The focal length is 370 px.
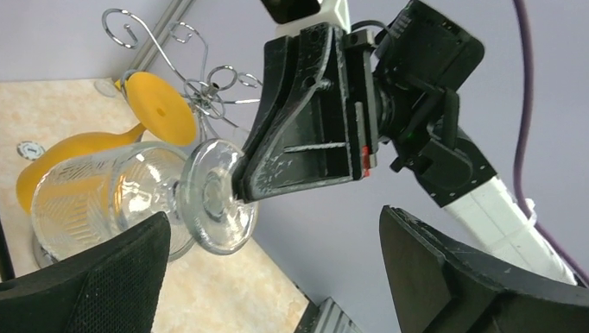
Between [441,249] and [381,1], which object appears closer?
[441,249]

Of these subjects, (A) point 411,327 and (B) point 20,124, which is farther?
(B) point 20,124

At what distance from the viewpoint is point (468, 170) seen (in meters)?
0.32

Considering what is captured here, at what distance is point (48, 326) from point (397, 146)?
30.1 cm

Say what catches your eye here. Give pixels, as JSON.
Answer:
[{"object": "orange glass", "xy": [159, 109]}]

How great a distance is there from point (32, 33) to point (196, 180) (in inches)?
25.62

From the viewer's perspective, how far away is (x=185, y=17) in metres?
0.85

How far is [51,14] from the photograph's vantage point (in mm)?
615

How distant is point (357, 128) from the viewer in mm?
238

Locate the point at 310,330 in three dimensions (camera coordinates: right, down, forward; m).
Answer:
(0.034, 0.352, 0.795)

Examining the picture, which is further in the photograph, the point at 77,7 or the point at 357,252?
the point at 357,252

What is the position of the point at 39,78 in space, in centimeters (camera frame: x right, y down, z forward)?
(-50.2, -17.2, 70.9)

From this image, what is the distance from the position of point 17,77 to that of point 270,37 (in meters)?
0.49

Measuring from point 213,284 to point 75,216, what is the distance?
1.774 ft

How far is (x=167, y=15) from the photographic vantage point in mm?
842

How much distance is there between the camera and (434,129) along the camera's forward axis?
0.32 meters

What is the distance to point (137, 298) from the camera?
4.27 inches

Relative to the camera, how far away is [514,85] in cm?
68.0
